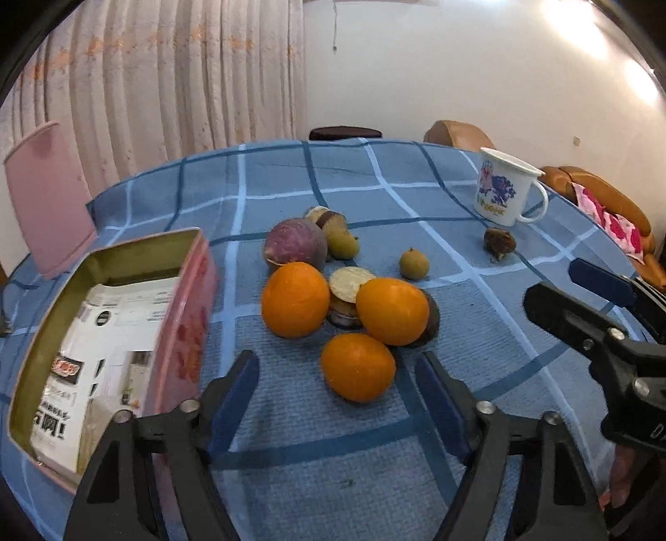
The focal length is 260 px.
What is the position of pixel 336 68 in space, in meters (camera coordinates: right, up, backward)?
(0.010, 2.091, -1.783)

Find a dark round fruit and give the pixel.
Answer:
(431,323)

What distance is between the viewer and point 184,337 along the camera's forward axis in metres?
0.126

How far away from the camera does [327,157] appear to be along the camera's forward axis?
0.371 metres

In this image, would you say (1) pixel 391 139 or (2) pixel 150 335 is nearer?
(2) pixel 150 335

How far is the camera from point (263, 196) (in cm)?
32.7

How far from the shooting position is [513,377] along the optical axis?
0.448 ft

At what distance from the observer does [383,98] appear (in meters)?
1.932

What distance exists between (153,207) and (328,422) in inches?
15.39

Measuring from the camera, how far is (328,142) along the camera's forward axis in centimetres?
38.4

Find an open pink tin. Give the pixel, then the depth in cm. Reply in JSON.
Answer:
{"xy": [183, 329], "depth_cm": 12.7}

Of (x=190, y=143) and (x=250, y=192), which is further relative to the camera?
(x=190, y=143)

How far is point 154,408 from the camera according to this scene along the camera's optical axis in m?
0.082

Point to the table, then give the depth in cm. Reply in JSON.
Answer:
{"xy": [416, 183], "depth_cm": 37.2}

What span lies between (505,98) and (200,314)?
9.410 ft

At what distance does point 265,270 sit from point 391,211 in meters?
0.177

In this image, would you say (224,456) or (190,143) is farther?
(190,143)

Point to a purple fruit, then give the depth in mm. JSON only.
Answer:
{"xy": [296, 244], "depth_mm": 176}

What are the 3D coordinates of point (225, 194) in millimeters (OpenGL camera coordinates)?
(-157, 132, -326)

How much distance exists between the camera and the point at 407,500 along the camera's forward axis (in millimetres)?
88

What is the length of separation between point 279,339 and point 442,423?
113 mm
